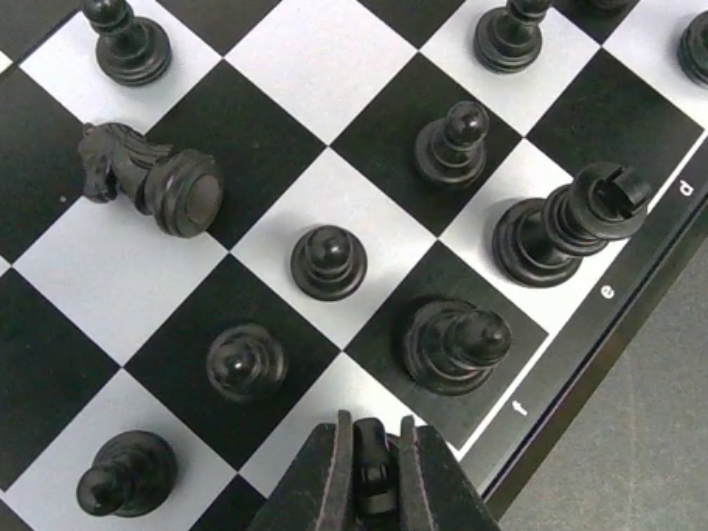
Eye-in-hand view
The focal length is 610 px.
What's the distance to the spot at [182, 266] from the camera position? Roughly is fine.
around 128 millimeters
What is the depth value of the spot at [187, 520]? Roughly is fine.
around 120 millimeters
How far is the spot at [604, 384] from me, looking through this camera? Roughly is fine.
around 143 millimeters
